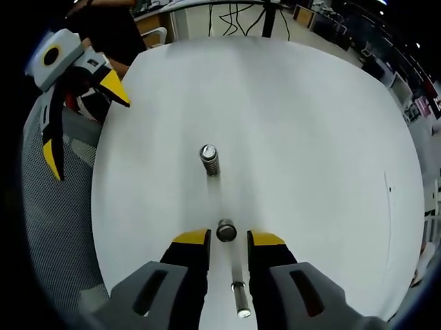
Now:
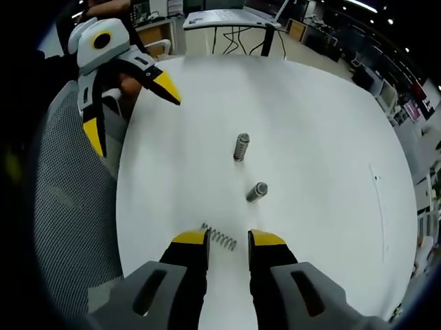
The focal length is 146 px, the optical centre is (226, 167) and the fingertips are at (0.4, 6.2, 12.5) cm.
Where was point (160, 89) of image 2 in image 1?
[108, 91]
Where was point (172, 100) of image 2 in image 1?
[124, 104]
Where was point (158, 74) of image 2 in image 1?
[104, 75]
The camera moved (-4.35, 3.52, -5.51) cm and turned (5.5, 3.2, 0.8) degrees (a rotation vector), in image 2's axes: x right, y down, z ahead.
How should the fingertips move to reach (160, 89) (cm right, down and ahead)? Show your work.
In image 1: (108, 91)
Lens distortion: too large to triangulate
Depth by eye ≈ 15.8 cm
Right of the camera ≈ -8.6 cm
Down from the camera ≈ -10.4 cm
From the fingertips = (right, down, depth) - fingertips = (-8.6, -10.4, 15.8) - (0.4, 6.2, 12.5) = (-9.0, -16.6, 3.3) cm
Would the fingertips close on that exact spot? no
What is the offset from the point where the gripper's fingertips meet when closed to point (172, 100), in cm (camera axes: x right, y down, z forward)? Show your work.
In image 1: (124, 104)
Lens distortion: too large to triangulate
Depth by eye ≈ 17.5 cm
Right of the camera ≈ -7.3 cm
Down from the camera ≈ -9.2 cm
From the fingertips = (right, down, depth) - fingertips = (-7.3, -9.2, 17.5) - (0.4, 6.2, 12.5) = (-7.7, -15.4, 5.0) cm
Would the fingertips close on that exact spot? no
